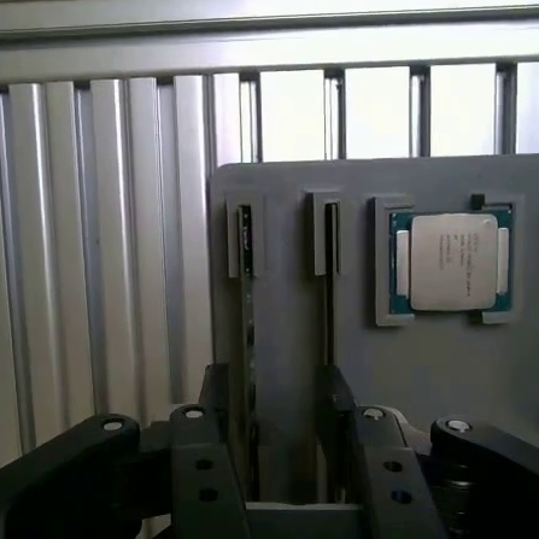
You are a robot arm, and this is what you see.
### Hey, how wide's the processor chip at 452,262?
3.7 cm.

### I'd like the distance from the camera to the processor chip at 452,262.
20.6 cm.

